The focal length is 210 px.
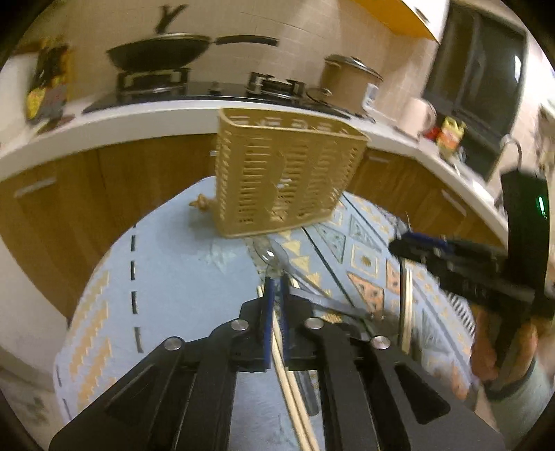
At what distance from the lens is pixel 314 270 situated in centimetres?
25.8

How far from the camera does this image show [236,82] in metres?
0.776

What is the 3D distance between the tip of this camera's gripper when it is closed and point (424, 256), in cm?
12.2

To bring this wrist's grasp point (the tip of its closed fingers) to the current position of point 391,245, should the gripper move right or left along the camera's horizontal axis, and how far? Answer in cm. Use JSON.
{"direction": "right", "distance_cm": 10.3}

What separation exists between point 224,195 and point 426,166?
85.1 centimetres

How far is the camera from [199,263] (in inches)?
9.06

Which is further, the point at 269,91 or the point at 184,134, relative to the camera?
the point at 269,91

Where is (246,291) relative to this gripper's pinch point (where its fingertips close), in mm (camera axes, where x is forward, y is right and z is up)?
(89, -32, -30)

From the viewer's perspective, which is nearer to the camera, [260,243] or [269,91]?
[260,243]

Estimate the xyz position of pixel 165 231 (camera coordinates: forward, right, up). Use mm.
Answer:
(249, -143, -2)

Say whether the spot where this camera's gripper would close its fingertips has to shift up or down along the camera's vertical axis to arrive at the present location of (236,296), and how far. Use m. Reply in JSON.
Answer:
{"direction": "down", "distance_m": 0.035}

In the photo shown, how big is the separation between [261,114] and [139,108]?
9.44 inches

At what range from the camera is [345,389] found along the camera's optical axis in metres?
0.048

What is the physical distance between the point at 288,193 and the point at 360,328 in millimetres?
179

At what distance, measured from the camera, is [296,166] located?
8.84 inches

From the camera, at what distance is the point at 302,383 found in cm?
15.9

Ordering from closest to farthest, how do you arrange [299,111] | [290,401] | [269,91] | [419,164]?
[290,401]
[299,111]
[269,91]
[419,164]

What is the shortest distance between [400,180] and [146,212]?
38.13 inches

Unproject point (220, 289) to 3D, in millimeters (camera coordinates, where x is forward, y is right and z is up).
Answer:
(214, -60, -63)

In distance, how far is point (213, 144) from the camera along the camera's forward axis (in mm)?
379

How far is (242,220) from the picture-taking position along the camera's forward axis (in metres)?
0.259

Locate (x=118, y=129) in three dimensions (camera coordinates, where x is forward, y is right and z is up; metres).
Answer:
(0.252, -0.264, 0.167)

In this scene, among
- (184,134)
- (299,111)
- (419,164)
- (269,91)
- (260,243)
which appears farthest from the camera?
(419,164)

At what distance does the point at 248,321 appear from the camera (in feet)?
0.278

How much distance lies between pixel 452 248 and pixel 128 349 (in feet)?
1.068

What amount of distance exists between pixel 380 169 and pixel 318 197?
570mm

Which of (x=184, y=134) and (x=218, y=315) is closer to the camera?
(x=218, y=315)
